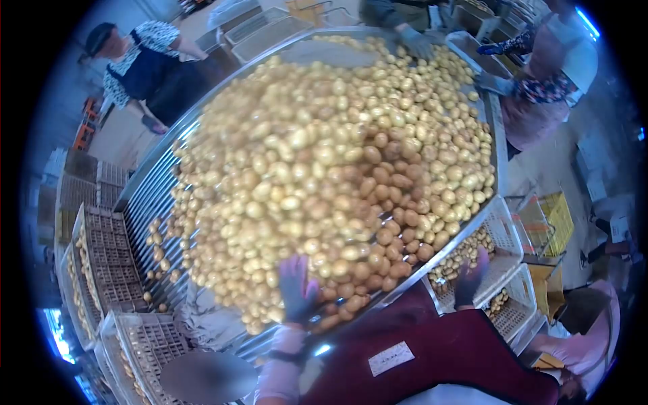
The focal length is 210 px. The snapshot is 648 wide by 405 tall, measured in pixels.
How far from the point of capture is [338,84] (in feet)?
1.795

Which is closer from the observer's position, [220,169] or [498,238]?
[220,169]

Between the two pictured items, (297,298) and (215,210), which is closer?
(297,298)

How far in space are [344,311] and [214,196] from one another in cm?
46.7

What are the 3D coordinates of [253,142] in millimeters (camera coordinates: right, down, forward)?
(-198, -156, 455)

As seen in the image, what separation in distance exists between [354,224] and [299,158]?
195 millimetres

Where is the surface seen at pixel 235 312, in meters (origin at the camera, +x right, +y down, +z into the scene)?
(-0.283, 0.297, 0.483)

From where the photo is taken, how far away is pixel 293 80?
539 millimetres

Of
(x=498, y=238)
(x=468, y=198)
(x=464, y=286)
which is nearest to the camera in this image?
(x=464, y=286)

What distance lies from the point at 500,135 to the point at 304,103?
64.2 cm

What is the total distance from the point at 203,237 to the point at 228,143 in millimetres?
293

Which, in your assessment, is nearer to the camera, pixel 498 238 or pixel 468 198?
pixel 468 198

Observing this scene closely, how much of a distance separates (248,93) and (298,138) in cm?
25.5

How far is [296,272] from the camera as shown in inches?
18.31

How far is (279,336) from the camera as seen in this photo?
0.395 m

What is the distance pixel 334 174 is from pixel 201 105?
630 mm

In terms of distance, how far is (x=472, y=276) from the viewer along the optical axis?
412 millimetres

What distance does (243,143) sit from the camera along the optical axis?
0.452 m

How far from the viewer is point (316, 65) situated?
23.06 inches

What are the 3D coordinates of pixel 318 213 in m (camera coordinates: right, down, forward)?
(-0.040, 0.013, 0.468)

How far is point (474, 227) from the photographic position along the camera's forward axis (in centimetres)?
47.0

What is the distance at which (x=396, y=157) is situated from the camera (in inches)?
20.22

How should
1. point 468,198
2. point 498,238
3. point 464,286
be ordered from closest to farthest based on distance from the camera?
point 464,286 → point 468,198 → point 498,238
